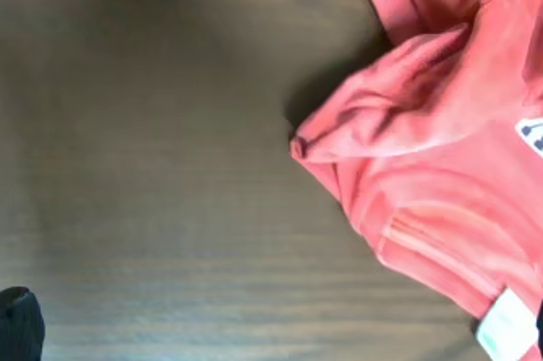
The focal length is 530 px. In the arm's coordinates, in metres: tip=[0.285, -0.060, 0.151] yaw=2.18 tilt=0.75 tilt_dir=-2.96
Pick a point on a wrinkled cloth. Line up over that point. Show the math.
Wrinkled cloth: at (488, 152)
Where the gripper would land: (163, 268)
Offset right in the picture ≈ 0.189 m
Offset up in the picture ≈ 0.066 m
Picture right, in the arm's axes = (cos(yaw), sin(yaw)) = (cos(2.18), sin(2.18)) = (-0.572, 0.820)
Picture up, in the arm's axes = (-sin(yaw), cos(yaw)) = (-0.820, -0.572)
Move = offset right * picture right + offset up * picture up = 0.189 * (-0.572, 0.820) + 0.066 * (-0.820, -0.572) = (-0.162, 0.117) m
Goal = tip + move = (0.285, -0.060) + (-0.162, 0.117) = (0.123, 0.057) m
Distance to move = sqrt((-0.162)^2 + 0.117^2) = 0.200 m
Lined up before the move (within 0.02 m)? 0.200 >= 0.02, so no
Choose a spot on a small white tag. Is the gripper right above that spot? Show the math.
Small white tag: at (506, 331)
Where the gripper would land: (163, 268)
Offset right in the picture ≈ 0.195 m
Offset up in the picture ≈ -0.037 m
Picture right, in the arm's axes = (cos(yaw), sin(yaw)) = (cos(2.18), sin(2.18)) = (-0.572, 0.820)
Picture up, in the arm's axes = (-sin(yaw), cos(yaw)) = (-0.820, -0.572)
Move = offset right * picture right + offset up * picture up = 0.195 * (-0.572, 0.820) + (-0.037) * (-0.820, -0.572) = (-0.081, 0.181) m
Goal = tip + move = (0.285, -0.060) + (-0.081, 0.181) = (0.204, 0.121) m
Distance to move = sqrt((-0.081)^2 + 0.181^2) = 0.198 m
Lined up (within 0.02 m)? 0.198 >= 0.02, so no
